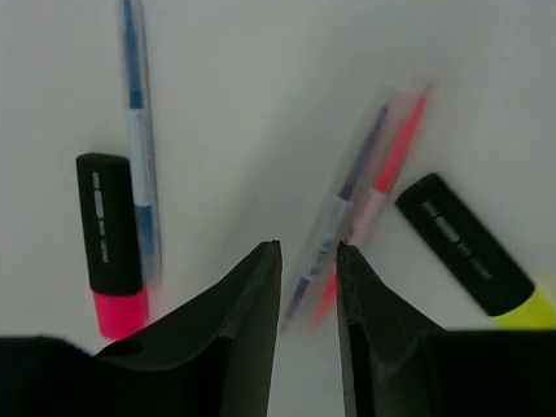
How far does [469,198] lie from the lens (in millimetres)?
218

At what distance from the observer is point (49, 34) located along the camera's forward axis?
8.80 inches

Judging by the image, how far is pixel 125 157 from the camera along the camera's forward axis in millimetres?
246

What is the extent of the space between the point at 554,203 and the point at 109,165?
20.1 cm

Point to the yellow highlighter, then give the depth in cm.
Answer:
(474, 264), 21.8 cm

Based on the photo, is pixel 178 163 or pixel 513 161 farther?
pixel 178 163

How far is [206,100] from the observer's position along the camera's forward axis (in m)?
0.223

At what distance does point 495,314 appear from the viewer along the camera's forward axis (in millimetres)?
225

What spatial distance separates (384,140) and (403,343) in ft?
0.487

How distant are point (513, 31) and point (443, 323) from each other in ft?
0.473

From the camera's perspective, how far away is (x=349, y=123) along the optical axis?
0.701 feet

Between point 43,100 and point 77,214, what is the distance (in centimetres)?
6.0

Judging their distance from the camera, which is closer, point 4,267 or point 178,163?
point 178,163

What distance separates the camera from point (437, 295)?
0.808ft

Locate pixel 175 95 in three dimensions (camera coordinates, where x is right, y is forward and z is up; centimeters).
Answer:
(-4.4, 22.5, 4.9)

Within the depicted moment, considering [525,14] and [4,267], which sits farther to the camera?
[4,267]

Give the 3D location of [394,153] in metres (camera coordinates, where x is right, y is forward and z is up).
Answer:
(0.050, 0.213, 0.024)

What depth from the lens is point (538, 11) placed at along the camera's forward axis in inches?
6.94
